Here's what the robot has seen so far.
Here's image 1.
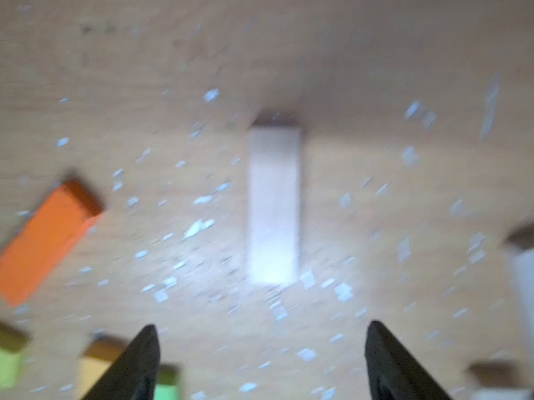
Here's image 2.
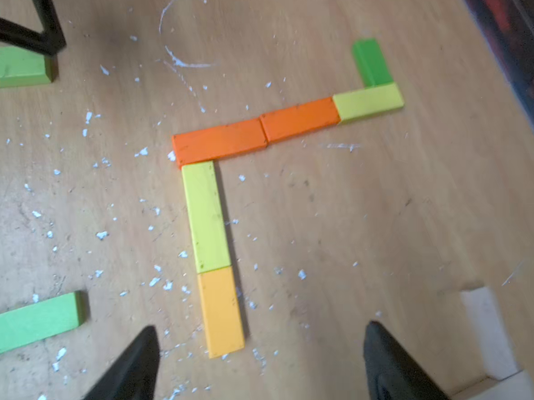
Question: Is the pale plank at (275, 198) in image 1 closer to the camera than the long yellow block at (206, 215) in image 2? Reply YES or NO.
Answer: YES.

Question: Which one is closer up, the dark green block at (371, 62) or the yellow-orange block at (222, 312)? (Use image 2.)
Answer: The yellow-orange block.

